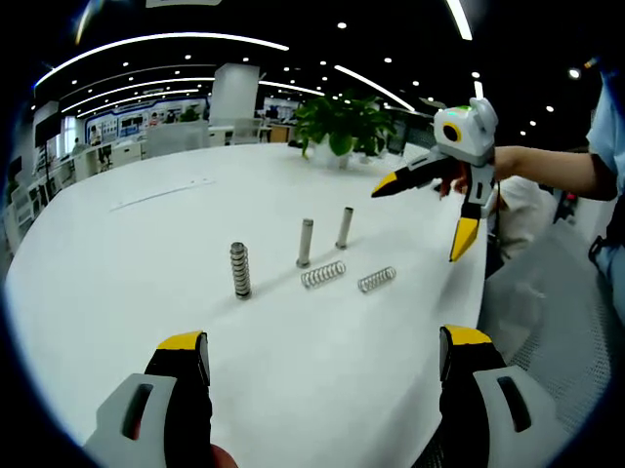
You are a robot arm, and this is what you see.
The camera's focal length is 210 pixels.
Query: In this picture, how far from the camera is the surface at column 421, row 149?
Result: 124.7 centimeters
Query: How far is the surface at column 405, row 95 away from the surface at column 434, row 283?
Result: 636.0 centimeters
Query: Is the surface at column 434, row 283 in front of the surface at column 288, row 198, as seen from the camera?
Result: yes
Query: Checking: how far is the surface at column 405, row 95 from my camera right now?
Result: 454.1 centimeters
